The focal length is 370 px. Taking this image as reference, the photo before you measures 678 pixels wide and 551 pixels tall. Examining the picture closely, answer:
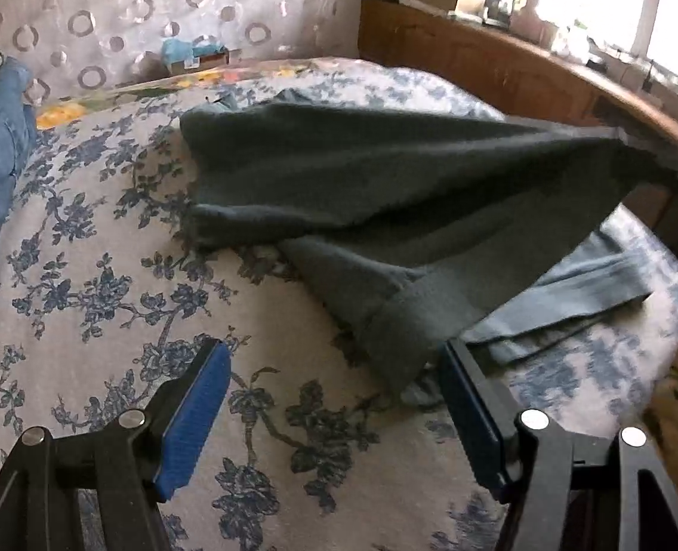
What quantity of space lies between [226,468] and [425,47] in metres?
1.843

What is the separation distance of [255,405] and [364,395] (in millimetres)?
44

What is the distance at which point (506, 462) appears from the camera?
2.55 inches

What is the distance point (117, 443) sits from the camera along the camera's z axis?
6.3 centimetres

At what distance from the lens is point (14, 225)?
191 millimetres

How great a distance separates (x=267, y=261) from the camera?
192 mm

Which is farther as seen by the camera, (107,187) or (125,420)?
(107,187)

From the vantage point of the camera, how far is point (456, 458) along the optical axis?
12.9cm

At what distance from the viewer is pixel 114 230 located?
0.197 m

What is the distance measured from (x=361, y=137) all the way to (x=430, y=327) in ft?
0.431

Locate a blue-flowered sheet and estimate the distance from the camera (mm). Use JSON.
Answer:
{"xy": [114, 332], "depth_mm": 151}

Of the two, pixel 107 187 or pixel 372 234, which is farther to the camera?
pixel 107 187

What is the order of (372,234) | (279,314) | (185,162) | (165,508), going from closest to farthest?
1. (165,508)
2. (279,314)
3. (372,234)
4. (185,162)

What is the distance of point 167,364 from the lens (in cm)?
14.5

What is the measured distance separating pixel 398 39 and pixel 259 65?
2.748ft

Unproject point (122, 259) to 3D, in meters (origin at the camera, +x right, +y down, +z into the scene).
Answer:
(-0.121, -0.008, 0.182)

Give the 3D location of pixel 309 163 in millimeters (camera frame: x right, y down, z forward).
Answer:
(-17, -66, 211)

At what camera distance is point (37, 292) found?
0.519 feet
